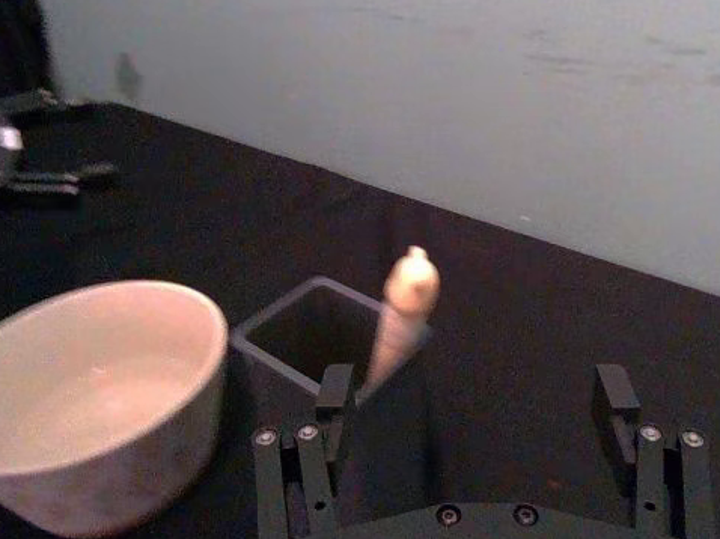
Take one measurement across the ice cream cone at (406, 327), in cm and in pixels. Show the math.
Physical span ≈ 1.8 cm
Endpoints: (379, 322), (426, 332)
Span in pixels = √((426 − 379)² + (332 − 322)²) = 48 px
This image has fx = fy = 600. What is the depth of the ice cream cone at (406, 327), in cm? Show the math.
Distance = focal length × physical span / span in pixels = 600 × 1.8 / 48 = 22.5 cm
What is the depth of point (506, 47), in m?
0.479
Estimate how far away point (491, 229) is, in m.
0.532
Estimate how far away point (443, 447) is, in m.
0.339
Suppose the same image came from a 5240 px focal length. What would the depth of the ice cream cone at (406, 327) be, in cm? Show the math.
Distance = focal length × physical span / span in pixels = 5240 × 1.8 / 48 = 196.5 cm
